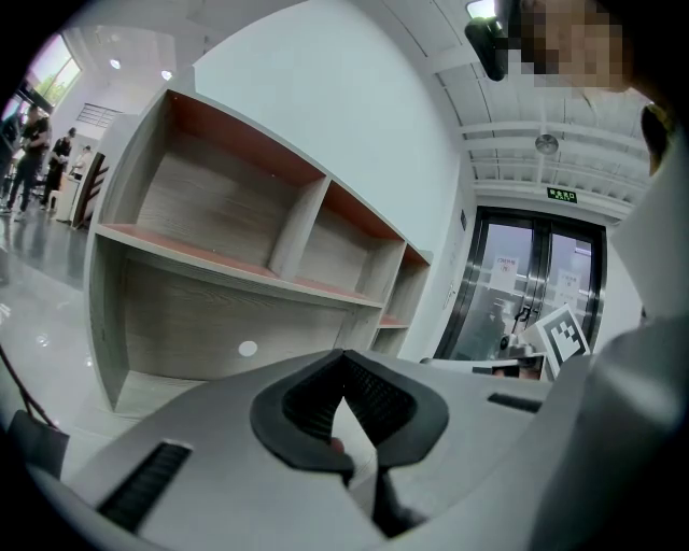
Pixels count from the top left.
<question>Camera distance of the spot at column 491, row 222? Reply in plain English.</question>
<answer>It's about 182.0 cm away.</answer>
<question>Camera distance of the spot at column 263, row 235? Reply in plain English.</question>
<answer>It's about 34.7 cm away.</answer>
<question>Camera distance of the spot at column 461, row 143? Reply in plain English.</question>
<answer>It's about 115.2 cm away.</answer>
